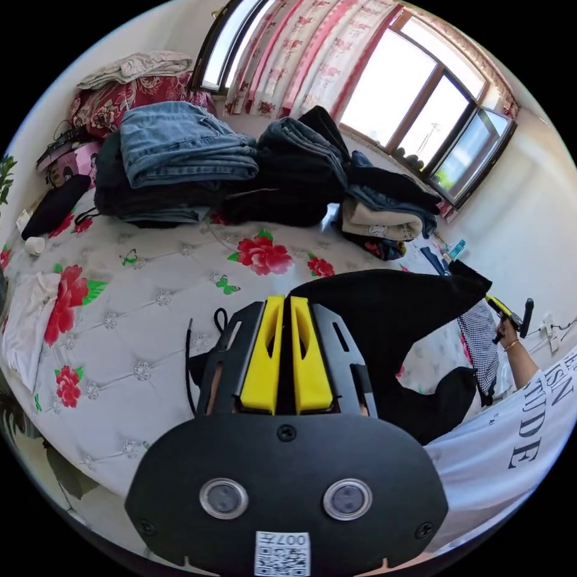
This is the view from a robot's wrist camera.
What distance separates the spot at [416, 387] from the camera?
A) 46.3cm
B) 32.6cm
A) 46.3cm
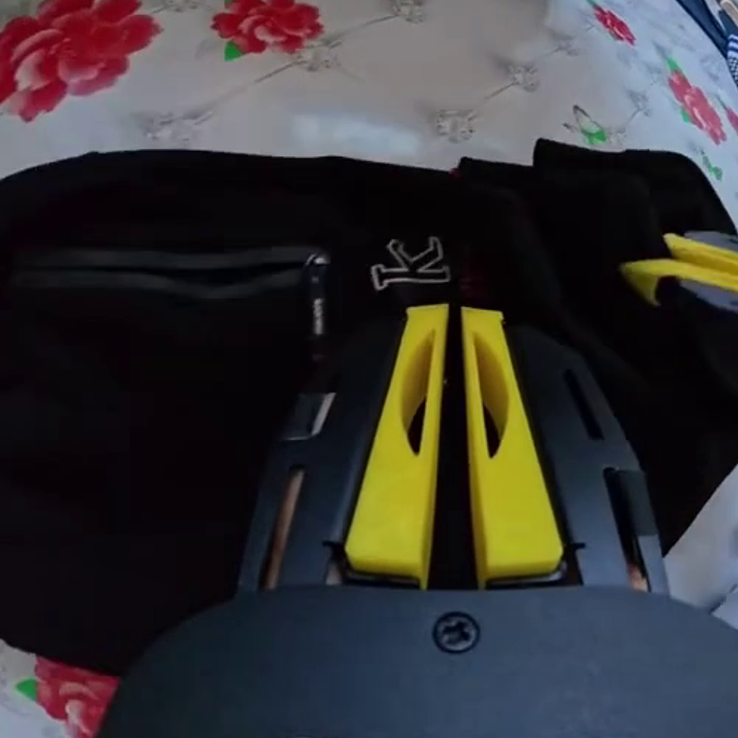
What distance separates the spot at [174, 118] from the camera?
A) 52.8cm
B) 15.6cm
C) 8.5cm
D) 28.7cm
D) 28.7cm
